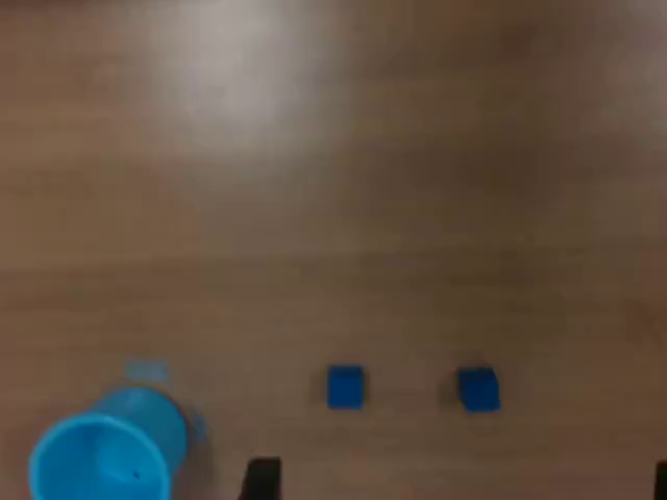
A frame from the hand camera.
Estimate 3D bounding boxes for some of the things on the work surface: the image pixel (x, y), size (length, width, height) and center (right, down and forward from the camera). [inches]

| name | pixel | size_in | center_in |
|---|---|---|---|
| blue cube | [478, 388] | [1.1, 0.9, 1.1] | [4.2, 4.1, 18.8] |
| blue cube | [345, 383] | [1.0, 0.9, 1.1] | [0.4, 4.1, 19.1] |

